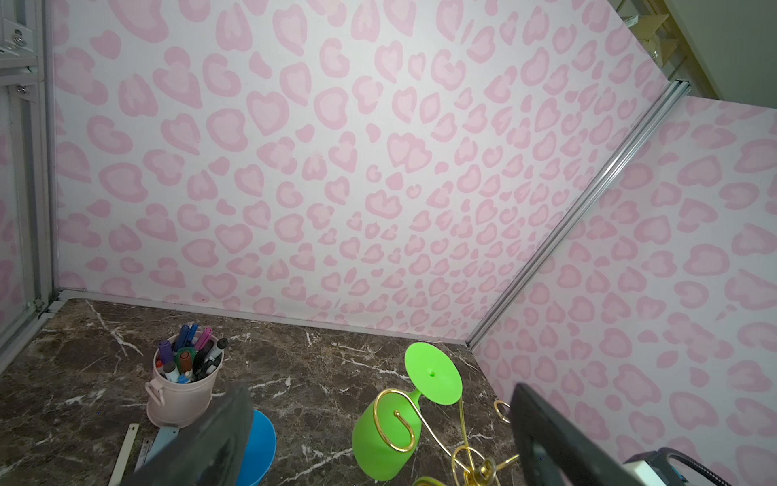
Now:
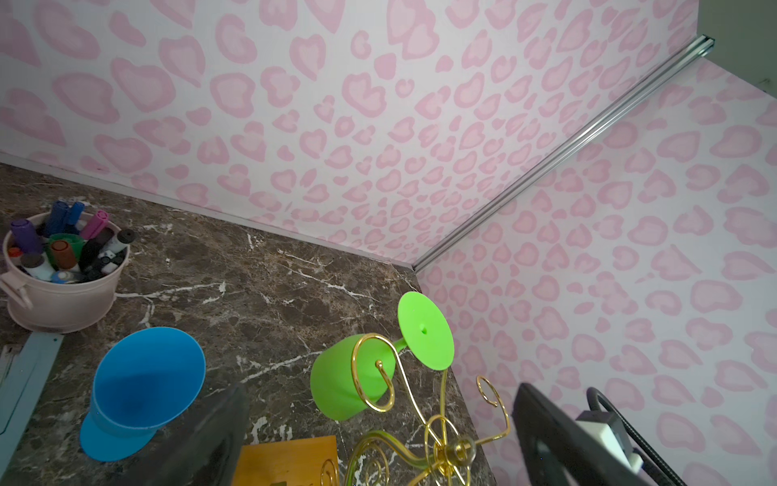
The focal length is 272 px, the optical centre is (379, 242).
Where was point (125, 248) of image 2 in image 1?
[221, 353]
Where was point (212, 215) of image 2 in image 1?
[278, 321]
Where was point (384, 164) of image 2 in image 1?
[412, 251]
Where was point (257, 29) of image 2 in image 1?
[302, 184]
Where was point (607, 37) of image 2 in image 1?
[579, 109]
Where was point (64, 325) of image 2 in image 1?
[180, 421]
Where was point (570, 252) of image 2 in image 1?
[627, 298]
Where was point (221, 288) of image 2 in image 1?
[287, 382]
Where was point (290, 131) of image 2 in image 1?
[331, 243]
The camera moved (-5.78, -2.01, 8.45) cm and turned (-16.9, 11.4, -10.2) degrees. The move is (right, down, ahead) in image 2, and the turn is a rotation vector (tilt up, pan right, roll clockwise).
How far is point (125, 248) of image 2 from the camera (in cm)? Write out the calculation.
Match in image 1: (221, 353)
Lens distortion: small
Corrected for the turn = (221, 353) rotated by (16.9, -11.4, 10.2) degrees = (139, 241)
Shift in x = 139 - 125 = 14 px
Pixels from centre = 139 - 379 = -240 px
Depth = (focal length * move right - pixels from centre * move ahead) / shift = (272 * (-5.78) - (-240) * 8.45) / 14 = (-1572.16 - (-2028)) / 14 = 455.84 / 14 = 32.6 cm
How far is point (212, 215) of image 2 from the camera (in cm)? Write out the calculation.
Match in image 1: (278, 321)
Lens distortion: small
Corrected for the turn = (278, 321) rotated by (16.9, -11.4, 10.2) degrees = (209, 217)
Shift in x = 209 - 212 = -3 px, too small to triangulate
Depth by eye ~ 58.6 cm
